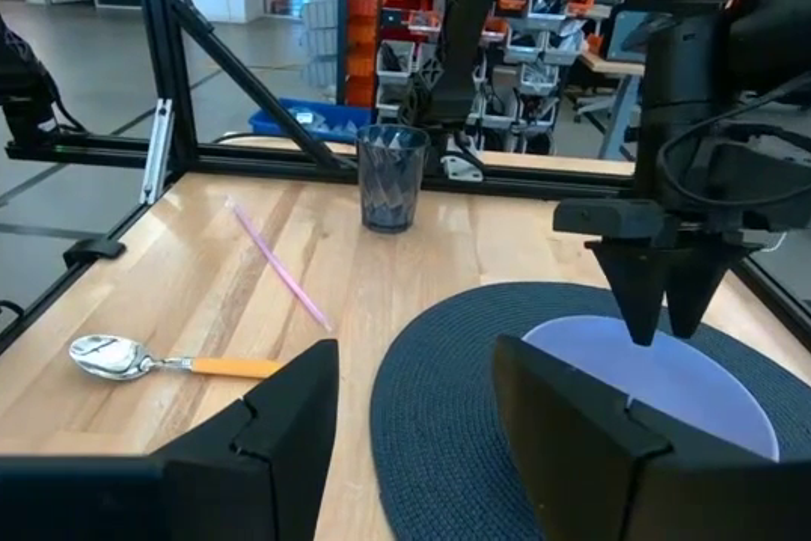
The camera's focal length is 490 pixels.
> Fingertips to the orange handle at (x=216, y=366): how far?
0.328 m
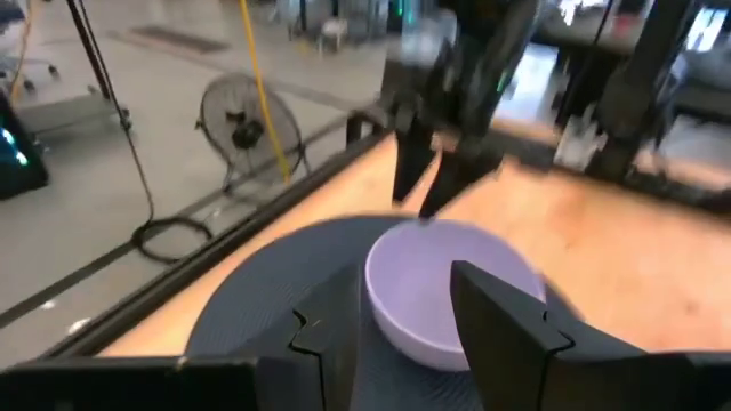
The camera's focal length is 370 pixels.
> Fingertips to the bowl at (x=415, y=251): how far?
0.268 m
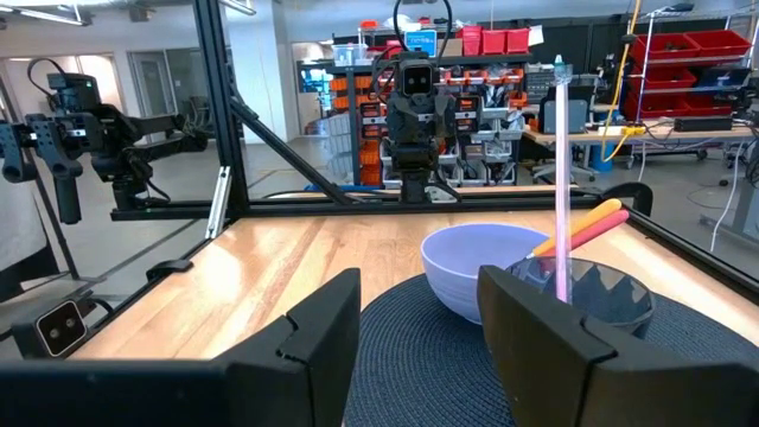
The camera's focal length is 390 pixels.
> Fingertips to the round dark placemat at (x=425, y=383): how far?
0.254 m
